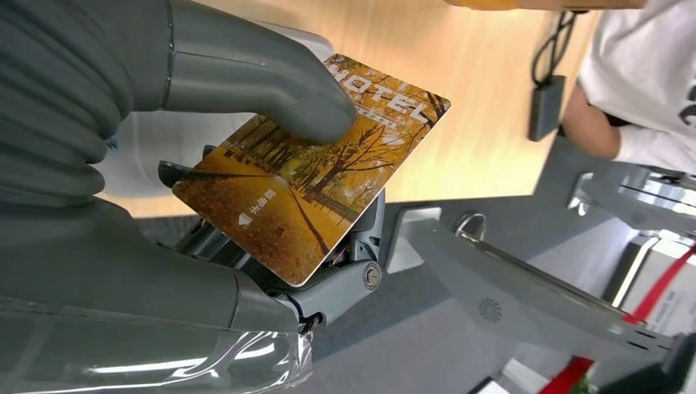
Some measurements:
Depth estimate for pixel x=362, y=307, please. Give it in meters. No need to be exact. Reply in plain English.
The depth is 1.8 m.
